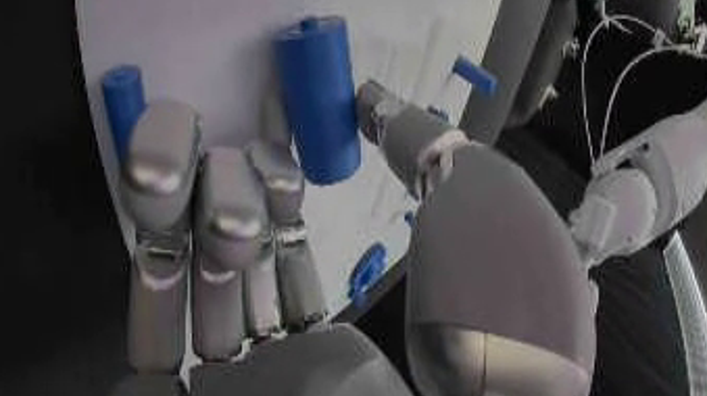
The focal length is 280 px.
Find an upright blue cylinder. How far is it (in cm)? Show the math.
Position in the image: (320, 94)
Endpoints: (282, 105), (353, 97)
Size in pixels = √((353 − 282)² + (105 − 97)²) = 71 px
Physical size ≈ 3.2 cm
Distance from the camera = focal length × physical size / size in pixels = 280 × 3.2 / 71 = 12.6 cm
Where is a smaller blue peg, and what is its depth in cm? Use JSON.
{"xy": [122, 105], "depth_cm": 7.7}
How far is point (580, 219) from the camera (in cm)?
25.8
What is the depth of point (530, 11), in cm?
40.0
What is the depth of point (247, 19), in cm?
10.9
